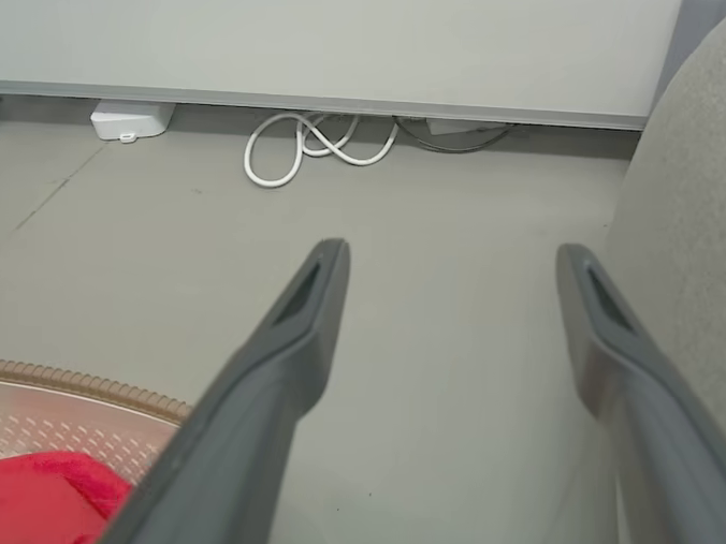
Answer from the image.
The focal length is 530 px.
The clothing at (30,501) or the point at (178,217): which one is farther away from the camera?
=> point at (178,217)
What distance separates the point at (408,28) from the clothing at (30,501)? Report lengths in meters. Leave out the unit.
=> 0.522
Looking at this photo, what's the depth of the point at (410,497)? Report lengths in meters. Leave out the unit.
=> 0.416
Say how far the point at (178,217) is from the point at (272,196). Report lengths in meters. Leave out the unit.
=> 0.108
Checking: how far is the point at (258,14) from my camera right now? Report lengths in meters. Leave out the unit.
=> 0.603
